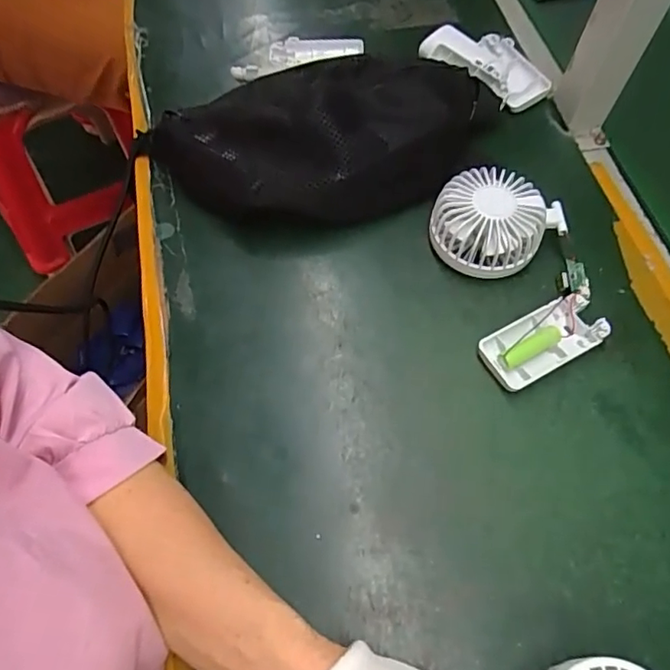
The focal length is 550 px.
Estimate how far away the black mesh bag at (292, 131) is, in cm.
46.9
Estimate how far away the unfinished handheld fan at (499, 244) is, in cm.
42.6
